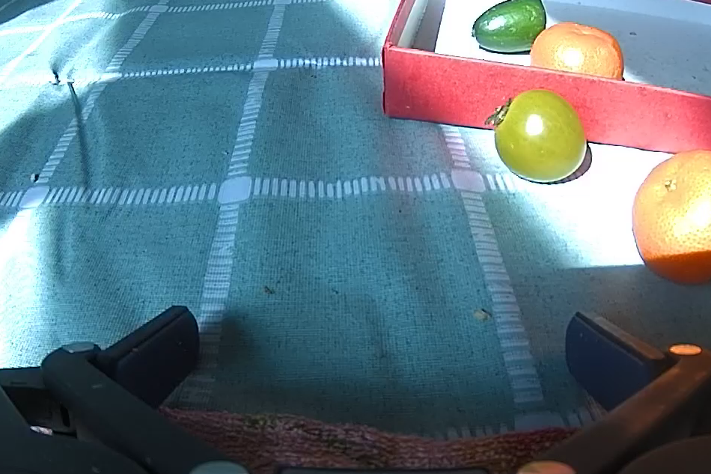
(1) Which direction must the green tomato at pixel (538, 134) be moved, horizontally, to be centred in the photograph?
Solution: left
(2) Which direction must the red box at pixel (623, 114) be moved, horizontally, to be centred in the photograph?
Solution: left
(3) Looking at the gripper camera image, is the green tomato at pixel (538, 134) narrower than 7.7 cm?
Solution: yes
